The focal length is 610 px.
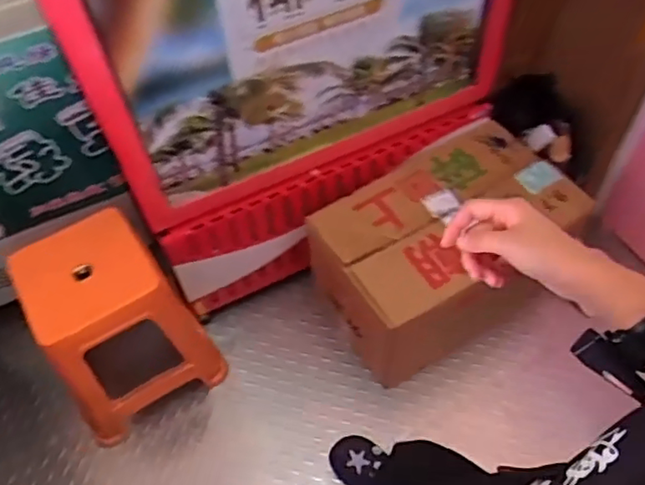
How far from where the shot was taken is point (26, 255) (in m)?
1.288

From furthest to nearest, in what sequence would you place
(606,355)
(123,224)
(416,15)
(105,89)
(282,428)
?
(282,428) > (123,224) > (416,15) > (105,89) > (606,355)

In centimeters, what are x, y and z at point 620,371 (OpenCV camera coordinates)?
(26.3, 11.4, 53.4)

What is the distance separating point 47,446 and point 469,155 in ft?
4.259

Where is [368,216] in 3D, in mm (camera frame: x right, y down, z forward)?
(109, -63, 1451)

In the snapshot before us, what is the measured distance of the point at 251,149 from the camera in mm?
1338

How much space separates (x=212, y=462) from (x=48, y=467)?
1.358 feet

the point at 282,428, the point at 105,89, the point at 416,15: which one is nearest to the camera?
the point at 105,89

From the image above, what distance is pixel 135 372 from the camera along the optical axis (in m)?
1.674

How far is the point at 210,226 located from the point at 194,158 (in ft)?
0.670

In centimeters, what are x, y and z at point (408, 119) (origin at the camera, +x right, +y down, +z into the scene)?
(20.9, -30.1, 148.1)

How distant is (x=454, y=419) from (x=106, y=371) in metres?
0.922

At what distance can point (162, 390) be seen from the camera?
1.506 meters

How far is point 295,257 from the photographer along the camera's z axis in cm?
165.7

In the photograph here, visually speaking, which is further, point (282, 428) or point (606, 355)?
point (282, 428)

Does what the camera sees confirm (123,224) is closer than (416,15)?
No

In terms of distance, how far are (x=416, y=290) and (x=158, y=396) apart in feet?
2.282

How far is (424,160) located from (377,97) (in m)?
0.237

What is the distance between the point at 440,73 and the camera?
1.428 m

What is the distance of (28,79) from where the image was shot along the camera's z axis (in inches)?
49.50

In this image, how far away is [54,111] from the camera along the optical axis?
133.9cm

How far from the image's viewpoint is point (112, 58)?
1.025 m

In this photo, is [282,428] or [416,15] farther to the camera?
[282,428]
